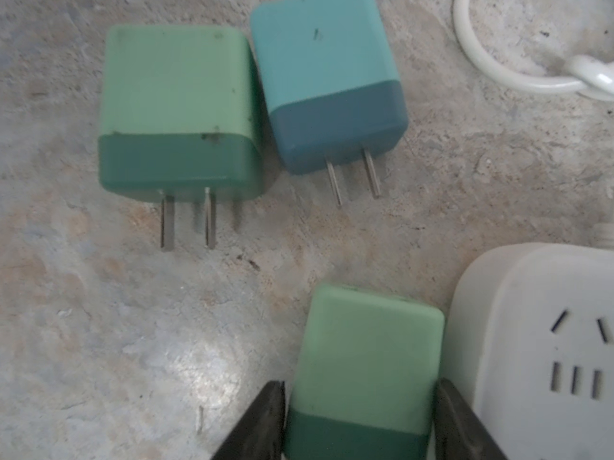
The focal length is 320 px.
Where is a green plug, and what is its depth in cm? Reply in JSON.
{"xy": [366, 371], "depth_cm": 8.8}
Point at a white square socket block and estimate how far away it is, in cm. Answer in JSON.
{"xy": [611, 358], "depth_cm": 9.3}
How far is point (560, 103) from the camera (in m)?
0.130
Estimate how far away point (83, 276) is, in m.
0.108
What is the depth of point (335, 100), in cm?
9.4
